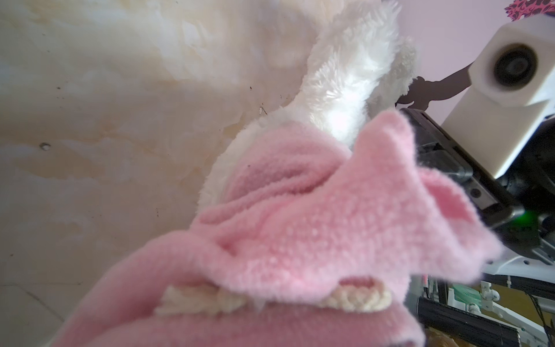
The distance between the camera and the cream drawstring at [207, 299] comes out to 4.9 centimeters.
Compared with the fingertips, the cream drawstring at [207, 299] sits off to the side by 1.8 centimeters to the left.
